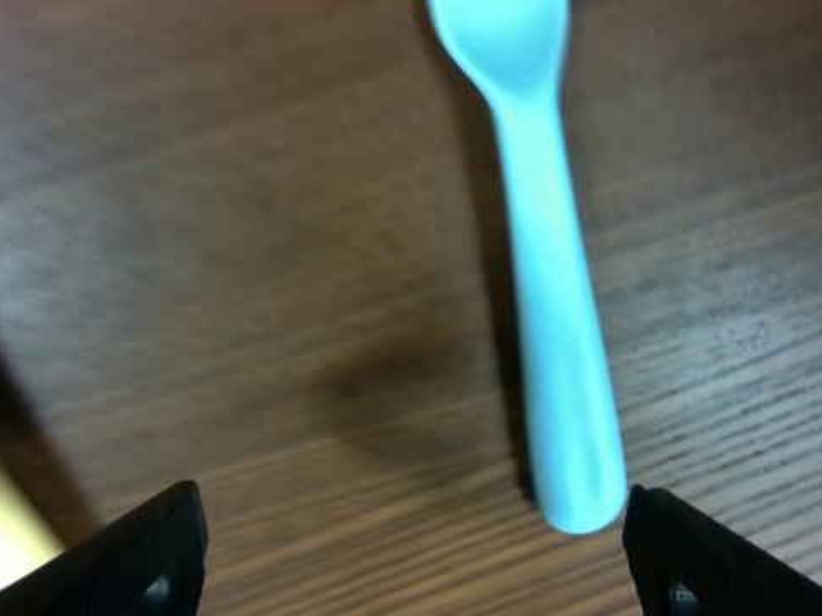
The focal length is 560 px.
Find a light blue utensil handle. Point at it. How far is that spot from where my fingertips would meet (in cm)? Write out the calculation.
Where the fingertips would meet: at (428, 509), depth ≈ 9.5 cm
Light blue utensil handle: at (577, 456), depth ≈ 13.2 cm
Ahead = object depth - fingertip depth = 13.2 - 9.5 = 3.7 cm
Right of the fingertips ≈ 3.5 cm
Down from the fingertips ≈ 0.1 cm
Straight-line distance = sqrt(ahead^2 + right^2 + down^2) = sqrt(3.7^2 + 3.5^2 + 0.1^2) = 5.1 cm
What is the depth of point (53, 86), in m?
0.104
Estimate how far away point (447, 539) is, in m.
0.143
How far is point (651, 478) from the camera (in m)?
0.145
